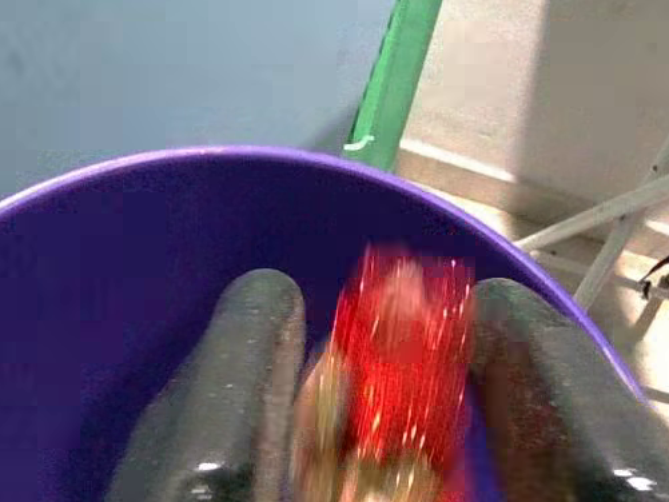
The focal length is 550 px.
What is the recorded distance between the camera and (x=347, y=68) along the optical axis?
34.6 centimetres

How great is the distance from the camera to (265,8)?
279 mm

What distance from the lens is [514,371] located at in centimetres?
7.8

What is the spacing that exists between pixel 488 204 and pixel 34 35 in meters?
1.047

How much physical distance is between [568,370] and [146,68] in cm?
24.9

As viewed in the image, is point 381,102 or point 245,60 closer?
point 245,60

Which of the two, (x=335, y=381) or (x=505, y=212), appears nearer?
(x=335, y=381)

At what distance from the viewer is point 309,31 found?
306 millimetres

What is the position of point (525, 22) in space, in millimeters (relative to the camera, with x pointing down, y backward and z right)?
(-380, -894, 317)

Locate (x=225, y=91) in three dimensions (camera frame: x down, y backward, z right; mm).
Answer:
(-88, -299, -60)

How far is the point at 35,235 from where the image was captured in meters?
0.205

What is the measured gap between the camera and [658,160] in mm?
744

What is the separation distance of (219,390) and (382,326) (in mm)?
32

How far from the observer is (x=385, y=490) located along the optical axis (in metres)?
0.078

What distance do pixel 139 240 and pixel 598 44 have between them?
0.919m

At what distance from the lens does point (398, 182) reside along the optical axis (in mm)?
249

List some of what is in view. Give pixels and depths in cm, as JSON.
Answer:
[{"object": "red wrapper", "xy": [390, 377], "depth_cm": 8.3}]

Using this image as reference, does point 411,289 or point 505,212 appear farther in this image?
point 505,212
